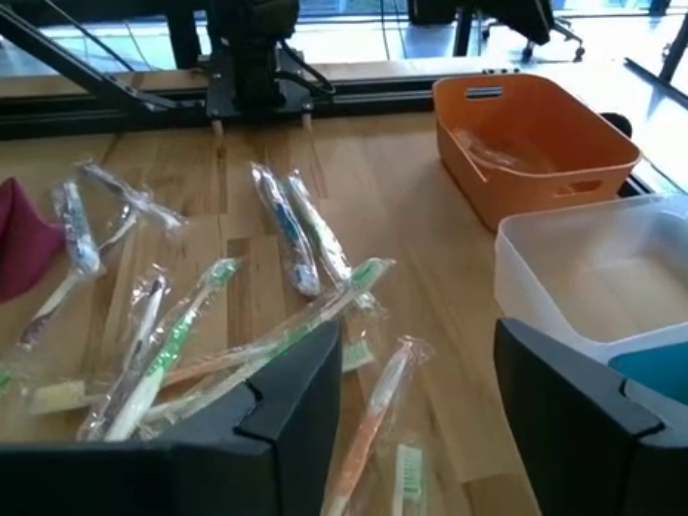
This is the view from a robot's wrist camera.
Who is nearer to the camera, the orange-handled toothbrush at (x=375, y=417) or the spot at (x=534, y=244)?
orange-handled toothbrush at (x=375, y=417)
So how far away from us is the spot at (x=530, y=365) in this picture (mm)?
84
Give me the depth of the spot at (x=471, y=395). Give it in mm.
316
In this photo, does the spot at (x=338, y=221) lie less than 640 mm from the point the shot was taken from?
Yes
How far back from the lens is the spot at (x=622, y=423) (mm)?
59
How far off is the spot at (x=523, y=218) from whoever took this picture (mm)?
353
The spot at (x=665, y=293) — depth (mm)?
379
